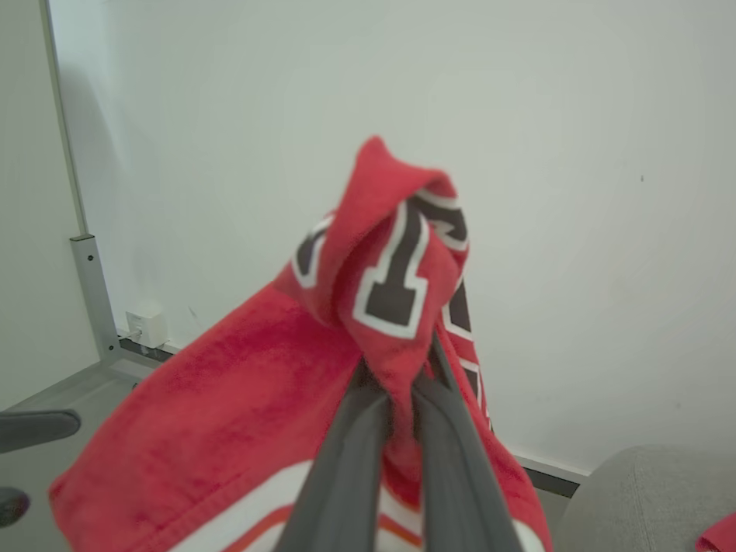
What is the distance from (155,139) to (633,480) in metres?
1.009

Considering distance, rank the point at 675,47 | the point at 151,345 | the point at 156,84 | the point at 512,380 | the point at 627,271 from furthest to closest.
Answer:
the point at 151,345 → the point at 156,84 → the point at 512,380 → the point at 627,271 → the point at 675,47

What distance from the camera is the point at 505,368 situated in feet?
2.115

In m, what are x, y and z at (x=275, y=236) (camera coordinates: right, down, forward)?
(-0.185, -0.078, 0.789)

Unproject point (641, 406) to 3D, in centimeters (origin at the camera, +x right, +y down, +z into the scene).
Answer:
(44.5, 21.2, 55.4)

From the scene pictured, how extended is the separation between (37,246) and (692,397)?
47.26 inches

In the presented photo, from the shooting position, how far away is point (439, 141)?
59.4 centimetres

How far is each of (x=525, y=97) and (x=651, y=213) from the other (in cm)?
23.8

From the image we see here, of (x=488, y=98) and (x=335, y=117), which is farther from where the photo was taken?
(x=335, y=117)

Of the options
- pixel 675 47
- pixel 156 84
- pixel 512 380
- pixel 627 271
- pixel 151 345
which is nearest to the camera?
pixel 675 47

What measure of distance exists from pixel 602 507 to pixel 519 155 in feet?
1.513

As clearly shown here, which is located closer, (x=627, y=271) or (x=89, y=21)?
(x=627, y=271)

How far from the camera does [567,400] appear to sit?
0.608 meters

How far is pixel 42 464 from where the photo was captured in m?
0.736

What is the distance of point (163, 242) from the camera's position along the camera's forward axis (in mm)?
936

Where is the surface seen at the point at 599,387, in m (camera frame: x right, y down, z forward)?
(0.383, 0.183, 0.578)

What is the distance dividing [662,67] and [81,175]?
1.198m

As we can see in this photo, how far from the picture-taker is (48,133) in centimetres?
78.0

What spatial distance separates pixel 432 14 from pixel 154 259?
2.647 ft

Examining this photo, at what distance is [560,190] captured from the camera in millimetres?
533

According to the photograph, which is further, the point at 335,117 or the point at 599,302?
the point at 335,117

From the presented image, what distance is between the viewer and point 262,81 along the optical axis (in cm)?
70.6

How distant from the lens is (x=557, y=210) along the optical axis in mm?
541
